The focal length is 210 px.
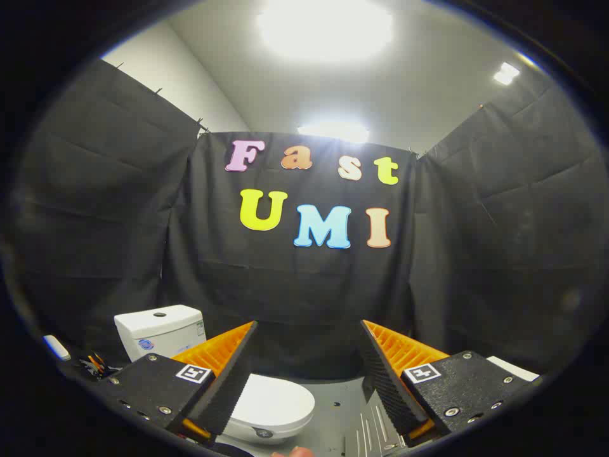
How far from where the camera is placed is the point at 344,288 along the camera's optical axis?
1140 mm

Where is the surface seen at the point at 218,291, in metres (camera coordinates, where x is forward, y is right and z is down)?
(1.171, -0.544, 0.441)

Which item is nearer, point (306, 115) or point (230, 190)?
point (230, 190)

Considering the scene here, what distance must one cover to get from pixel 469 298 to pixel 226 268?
1317 millimetres

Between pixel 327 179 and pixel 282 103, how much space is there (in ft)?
6.755

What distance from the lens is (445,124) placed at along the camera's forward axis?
208.2 cm

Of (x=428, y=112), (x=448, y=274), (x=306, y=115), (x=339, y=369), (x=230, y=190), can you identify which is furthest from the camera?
(x=306, y=115)

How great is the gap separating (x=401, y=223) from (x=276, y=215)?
807 millimetres

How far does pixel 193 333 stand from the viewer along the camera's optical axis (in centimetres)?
56.8

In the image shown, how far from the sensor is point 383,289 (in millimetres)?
1114

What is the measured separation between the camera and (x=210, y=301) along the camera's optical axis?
1154mm

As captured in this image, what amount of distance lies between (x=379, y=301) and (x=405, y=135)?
281.3cm

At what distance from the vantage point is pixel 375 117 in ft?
7.952

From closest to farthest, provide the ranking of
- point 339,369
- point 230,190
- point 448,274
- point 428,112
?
point 448,274 → point 339,369 → point 230,190 → point 428,112

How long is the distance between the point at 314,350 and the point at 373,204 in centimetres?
111.5

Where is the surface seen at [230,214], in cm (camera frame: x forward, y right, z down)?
(132.3, -49.3, -11.2)

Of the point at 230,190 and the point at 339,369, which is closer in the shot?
the point at 339,369

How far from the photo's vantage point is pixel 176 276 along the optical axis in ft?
3.671

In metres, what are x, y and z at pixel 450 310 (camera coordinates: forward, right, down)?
(0.700, 0.660, 0.423)

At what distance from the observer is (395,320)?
3.343 feet

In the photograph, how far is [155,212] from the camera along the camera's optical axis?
1.109 meters

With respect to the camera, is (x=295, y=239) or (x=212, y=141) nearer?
(x=295, y=239)

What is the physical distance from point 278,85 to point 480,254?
9.711 ft
